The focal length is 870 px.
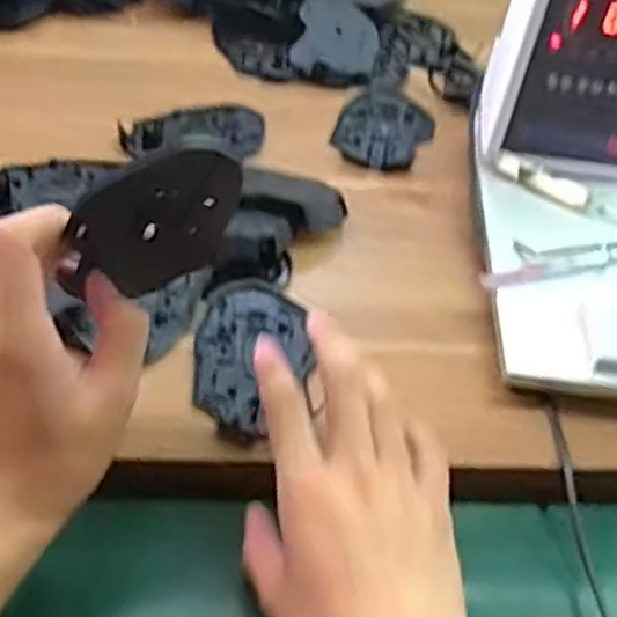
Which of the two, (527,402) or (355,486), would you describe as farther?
(527,402)

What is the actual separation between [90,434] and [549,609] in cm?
25.1

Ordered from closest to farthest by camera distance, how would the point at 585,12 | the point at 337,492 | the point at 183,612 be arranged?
the point at 337,492 < the point at 183,612 < the point at 585,12

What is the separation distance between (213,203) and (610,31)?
33.3 cm

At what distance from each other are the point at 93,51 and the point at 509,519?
53.5 cm

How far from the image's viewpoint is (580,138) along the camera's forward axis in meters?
0.63

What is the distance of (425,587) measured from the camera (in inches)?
13.82

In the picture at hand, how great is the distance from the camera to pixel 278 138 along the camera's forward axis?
0.68 meters

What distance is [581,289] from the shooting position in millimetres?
546

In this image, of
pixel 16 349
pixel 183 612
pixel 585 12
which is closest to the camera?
pixel 16 349

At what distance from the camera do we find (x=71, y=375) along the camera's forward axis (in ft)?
1.16

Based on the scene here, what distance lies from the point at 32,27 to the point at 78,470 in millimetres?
538

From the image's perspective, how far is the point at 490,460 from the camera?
0.46 meters

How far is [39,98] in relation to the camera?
71.2cm

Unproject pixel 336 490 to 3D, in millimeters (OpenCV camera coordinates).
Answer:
(12, 80, 376)

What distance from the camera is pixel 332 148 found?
2.238ft

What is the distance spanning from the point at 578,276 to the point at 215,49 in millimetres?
385

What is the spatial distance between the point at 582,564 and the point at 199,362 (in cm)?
23.2

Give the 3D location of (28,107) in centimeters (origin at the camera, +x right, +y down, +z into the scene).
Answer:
(-22.9, -16.3, 70.4)

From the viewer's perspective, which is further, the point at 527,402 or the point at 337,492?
the point at 527,402

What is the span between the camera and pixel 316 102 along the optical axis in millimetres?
731

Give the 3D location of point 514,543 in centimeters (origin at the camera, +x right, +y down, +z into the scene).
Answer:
(10.8, 12.5, 46.0)

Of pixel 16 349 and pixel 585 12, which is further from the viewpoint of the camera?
pixel 585 12
